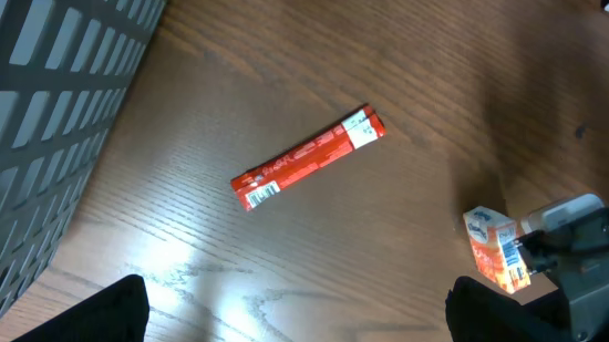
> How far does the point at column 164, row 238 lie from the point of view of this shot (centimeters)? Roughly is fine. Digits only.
36
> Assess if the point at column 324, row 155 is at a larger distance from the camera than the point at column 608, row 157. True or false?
false
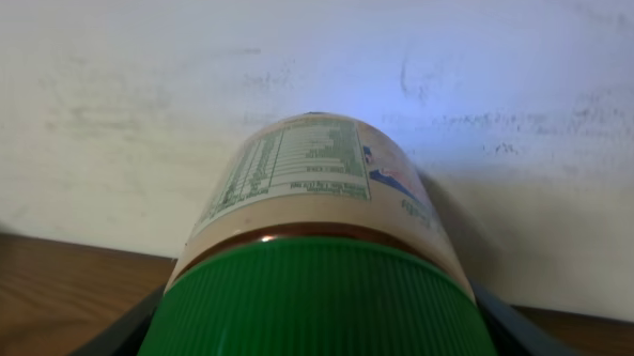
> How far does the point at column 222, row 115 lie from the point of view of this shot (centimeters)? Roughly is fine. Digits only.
19
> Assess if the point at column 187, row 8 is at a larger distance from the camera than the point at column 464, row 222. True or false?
false
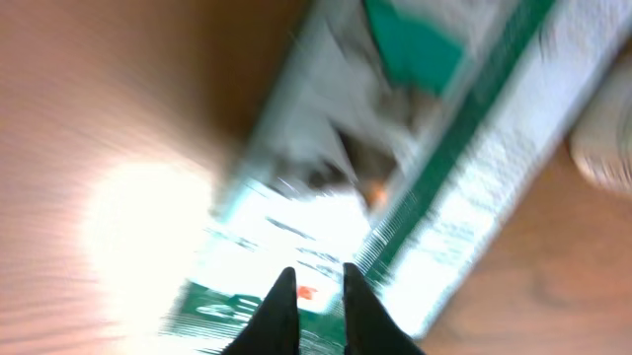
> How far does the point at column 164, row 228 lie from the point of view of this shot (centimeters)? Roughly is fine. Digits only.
13
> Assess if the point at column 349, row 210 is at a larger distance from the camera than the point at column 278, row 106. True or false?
true
